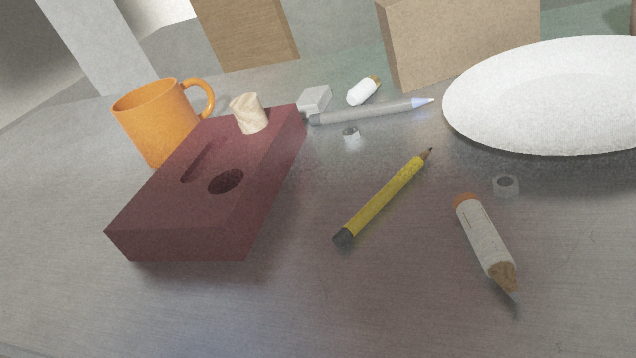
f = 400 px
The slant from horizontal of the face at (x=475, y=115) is 24°.
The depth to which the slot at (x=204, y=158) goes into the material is 6 mm.
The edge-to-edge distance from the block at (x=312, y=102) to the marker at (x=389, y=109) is 10 mm.
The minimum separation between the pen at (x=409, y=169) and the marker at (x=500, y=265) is 49 mm.
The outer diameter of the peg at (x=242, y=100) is 30 mm.
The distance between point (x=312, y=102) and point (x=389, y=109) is 96 mm.
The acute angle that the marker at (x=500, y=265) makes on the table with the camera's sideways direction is 88°.
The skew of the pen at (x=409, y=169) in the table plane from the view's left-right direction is 44°.
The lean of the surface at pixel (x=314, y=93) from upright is 90°.
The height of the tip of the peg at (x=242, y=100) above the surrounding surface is 31 mm.
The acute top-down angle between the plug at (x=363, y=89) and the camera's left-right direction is 49°.
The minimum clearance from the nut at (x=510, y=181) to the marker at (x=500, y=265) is 16 mm.
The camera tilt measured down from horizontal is 34°.
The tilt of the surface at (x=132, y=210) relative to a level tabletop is 0°.
